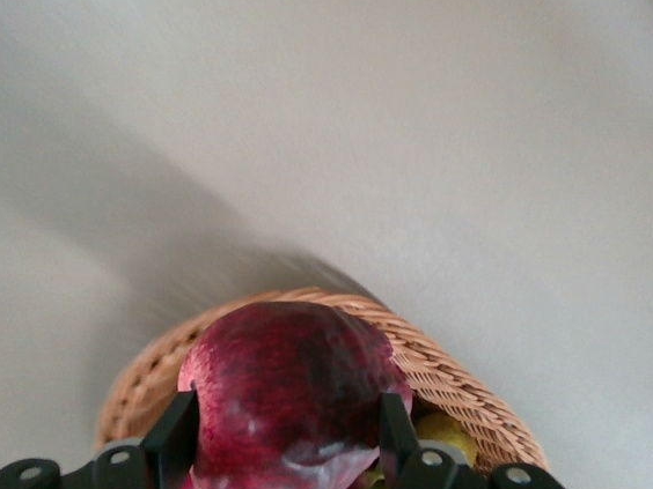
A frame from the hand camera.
<question>Find the distance between the apple at [284, 410] and the camera. In cm, please. Leave out the unit.</question>
<answer>13.7</answer>
<question>distance from the spot at pixel [459, 295] to the apple at [284, 410]? In cm, please. Leave out the unit.</question>
<answer>23.5</answer>
<question>Compute the depth of the yellowish fruit at [449, 431] in camera coordinates. In cm, please. Leave out the unit.</question>
<answer>31.5</answer>
<question>Report the point-to-point distance between the spot at pixel [261, 437] and the yellowish fruit at [449, 431]. In cm, please. Leave out the unit.</question>
<answer>22.5</answer>
<question>For this image, is the spot at pixel [617, 209] less than 64 cm away from the camera?</question>
<answer>yes</answer>
